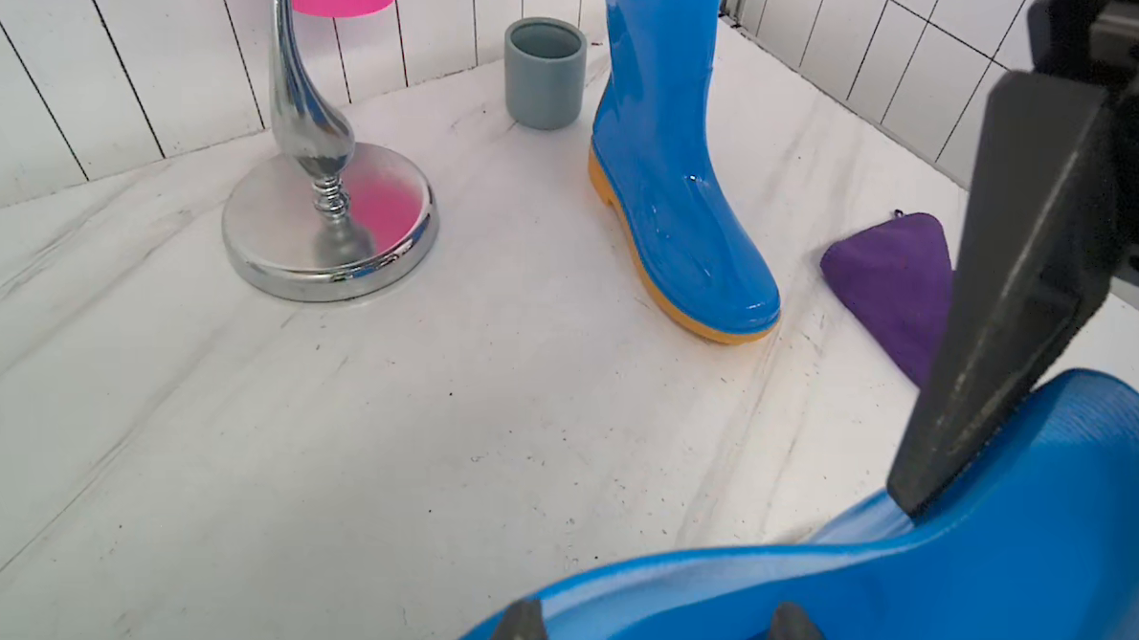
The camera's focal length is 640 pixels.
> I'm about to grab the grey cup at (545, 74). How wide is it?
~2.8 inches
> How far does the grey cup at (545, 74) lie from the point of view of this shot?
~22.2 inches
